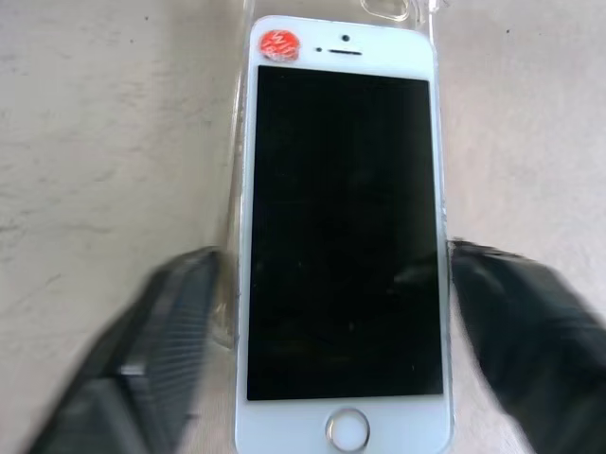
Q1. Check whether the red sticker at column 280, row 44 measures more than 0.89 inches from side to side.
[1] No [2] Yes
A1. [1] No

Q2. Depth estimate for the round home button at column 347, row 427, please.
[1] 4 inches [2] 6 inches
A2. [1] 4 inches

Q3. How far off is the red sticker at column 280, row 44 from whoever took this picture?
[1] 2 inches [2] 9 inches [3] 4 inches [4] 19 inches
A3. [3] 4 inches

